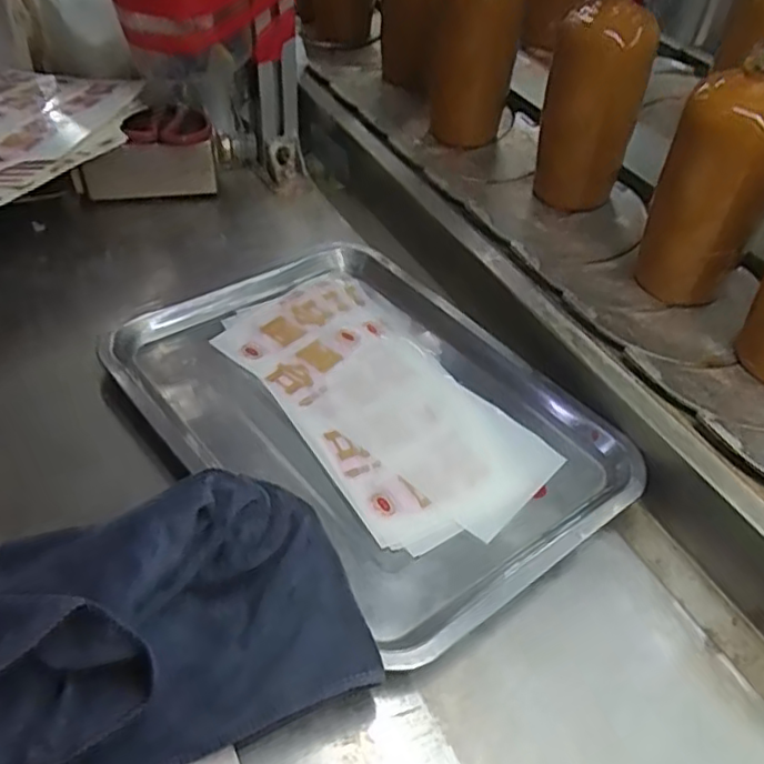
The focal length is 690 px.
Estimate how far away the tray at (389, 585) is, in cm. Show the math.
Endpoints: (186, 299), (501, 610)
Actual size ~ 32.5 cm
Size in the image = sqrt((501 - 186)**2 + (610 - 299)**2) = 443 px
Depth = focal length * actual size / size in the image = 690 * 32.5 / 443 = 50.6 cm
